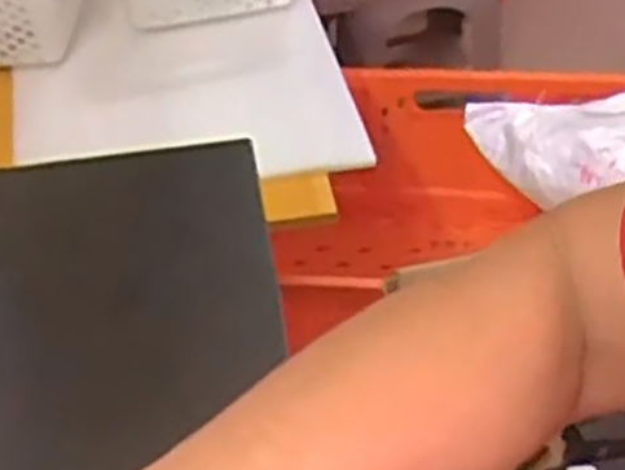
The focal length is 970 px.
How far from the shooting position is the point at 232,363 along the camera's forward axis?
0.47 metres

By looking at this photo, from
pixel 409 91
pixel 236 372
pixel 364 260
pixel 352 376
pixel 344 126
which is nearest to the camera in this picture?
pixel 352 376

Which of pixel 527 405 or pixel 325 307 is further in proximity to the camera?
pixel 325 307

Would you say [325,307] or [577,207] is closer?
[577,207]

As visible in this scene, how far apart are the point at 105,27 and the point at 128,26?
2.4 cm

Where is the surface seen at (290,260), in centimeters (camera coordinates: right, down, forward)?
(-3.3, 3.9, 146.4)

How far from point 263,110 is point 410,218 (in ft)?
1.86

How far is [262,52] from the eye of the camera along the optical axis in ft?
3.21

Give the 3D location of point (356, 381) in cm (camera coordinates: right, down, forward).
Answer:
(1.3, 4.4, 29.3)

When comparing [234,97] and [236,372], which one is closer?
[236,372]

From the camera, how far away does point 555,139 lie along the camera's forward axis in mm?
986

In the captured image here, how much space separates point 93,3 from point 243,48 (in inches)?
6.39

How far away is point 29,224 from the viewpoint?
0.48 metres

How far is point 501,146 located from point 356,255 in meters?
0.49

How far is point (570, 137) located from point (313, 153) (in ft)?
0.87

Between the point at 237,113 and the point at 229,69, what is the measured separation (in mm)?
52

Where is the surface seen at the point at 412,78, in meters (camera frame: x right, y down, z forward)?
(0.137, -0.216, 1.331)

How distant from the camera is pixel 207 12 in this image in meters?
1.01

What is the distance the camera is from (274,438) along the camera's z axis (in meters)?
0.28

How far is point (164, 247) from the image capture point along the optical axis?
47.3cm

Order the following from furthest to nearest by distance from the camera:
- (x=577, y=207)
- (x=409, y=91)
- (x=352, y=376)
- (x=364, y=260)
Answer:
(x=364, y=260) → (x=409, y=91) → (x=577, y=207) → (x=352, y=376)

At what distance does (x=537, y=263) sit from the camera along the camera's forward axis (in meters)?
0.32

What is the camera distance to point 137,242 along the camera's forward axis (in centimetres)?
47.5
